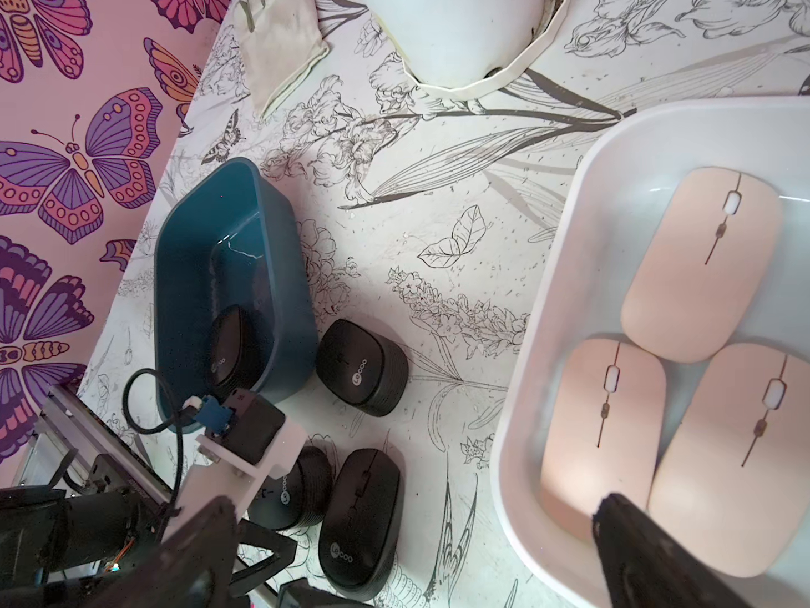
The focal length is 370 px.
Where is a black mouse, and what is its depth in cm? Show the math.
Location: (363, 516)
Edges: (324, 516), (398, 531)
Apparent size = √((398 - 324)² + (531 - 516)²) = 76 px
Real size ≈ 5.7 cm
Depth = focal length · real size / apparent size = 370 · 5.7 / 76 = 27.8 cm
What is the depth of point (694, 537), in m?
0.193
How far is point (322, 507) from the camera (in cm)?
30.9
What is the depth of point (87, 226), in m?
0.592
